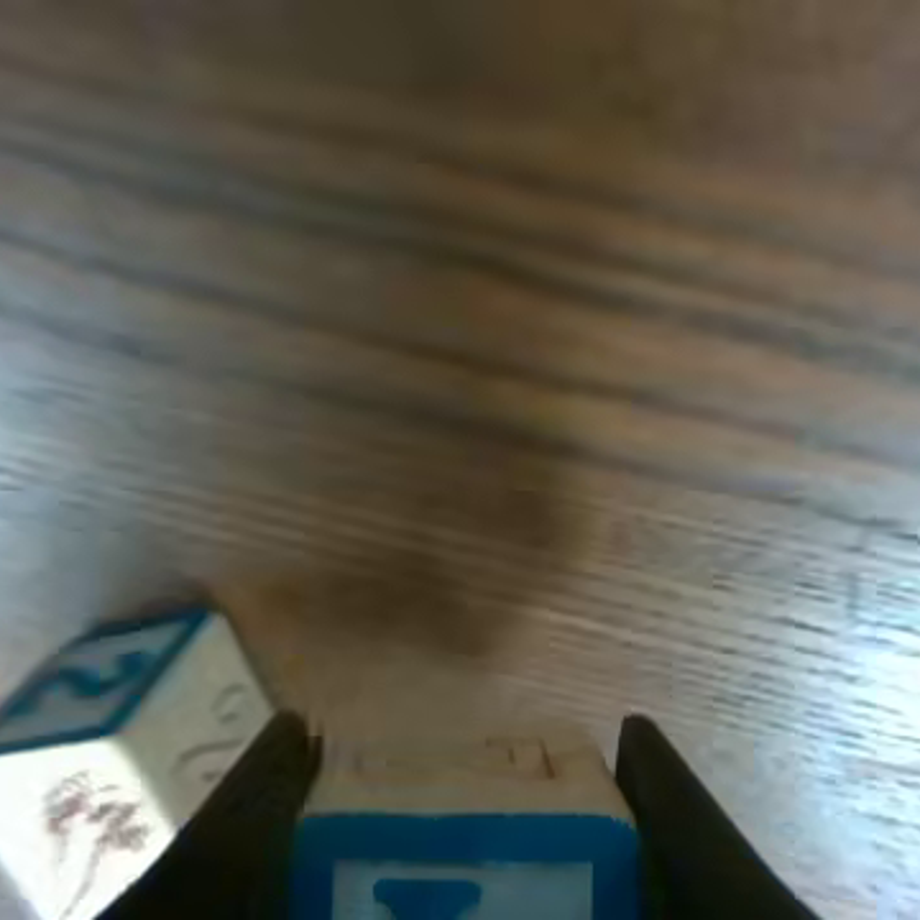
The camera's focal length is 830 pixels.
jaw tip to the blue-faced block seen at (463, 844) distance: 2.6 cm.
